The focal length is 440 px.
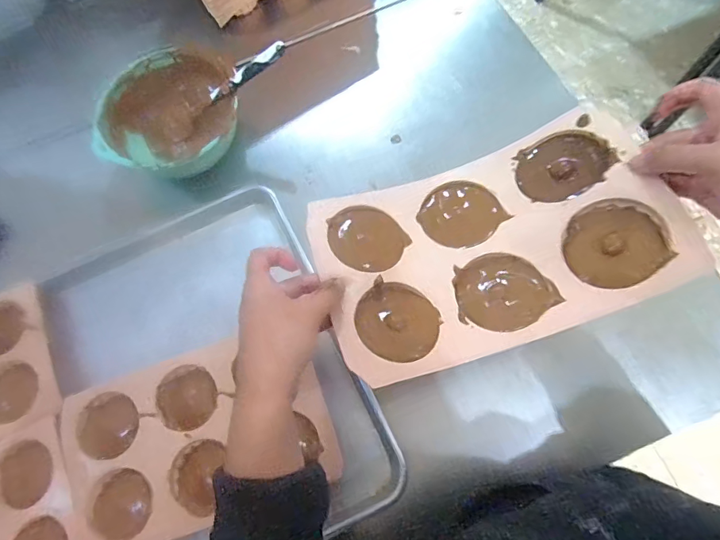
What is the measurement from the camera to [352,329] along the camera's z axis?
35.1cm

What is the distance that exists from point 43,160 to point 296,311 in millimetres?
733

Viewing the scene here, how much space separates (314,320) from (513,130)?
16.59 inches

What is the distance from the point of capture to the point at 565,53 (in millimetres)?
1475

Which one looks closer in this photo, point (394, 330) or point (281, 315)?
point (281, 315)

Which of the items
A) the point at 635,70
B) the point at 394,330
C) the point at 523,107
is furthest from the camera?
the point at 635,70

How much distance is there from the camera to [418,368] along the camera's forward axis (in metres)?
0.35

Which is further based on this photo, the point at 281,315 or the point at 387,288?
the point at 387,288

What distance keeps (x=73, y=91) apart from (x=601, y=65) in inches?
58.49

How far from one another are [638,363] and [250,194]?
50.2 centimetres

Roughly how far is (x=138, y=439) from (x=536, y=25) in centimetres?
168.8

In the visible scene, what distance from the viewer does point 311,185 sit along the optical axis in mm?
570

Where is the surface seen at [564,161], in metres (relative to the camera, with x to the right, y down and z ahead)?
(0.175, -0.094, 0.396)

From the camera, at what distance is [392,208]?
414 millimetres

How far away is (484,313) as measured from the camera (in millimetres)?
374

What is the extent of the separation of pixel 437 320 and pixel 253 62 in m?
0.38

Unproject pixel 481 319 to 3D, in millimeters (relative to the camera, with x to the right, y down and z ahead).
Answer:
(100, 41, 372)

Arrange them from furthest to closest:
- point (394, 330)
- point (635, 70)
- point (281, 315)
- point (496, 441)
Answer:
point (635, 70) > point (496, 441) > point (394, 330) > point (281, 315)

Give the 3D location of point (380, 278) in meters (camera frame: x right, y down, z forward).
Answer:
(0.017, 0.008, 0.374)

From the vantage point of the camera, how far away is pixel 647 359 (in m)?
0.51

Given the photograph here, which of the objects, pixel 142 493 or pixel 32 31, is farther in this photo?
pixel 32 31

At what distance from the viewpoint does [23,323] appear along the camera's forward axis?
18.59 inches

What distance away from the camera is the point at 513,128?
1.948 feet
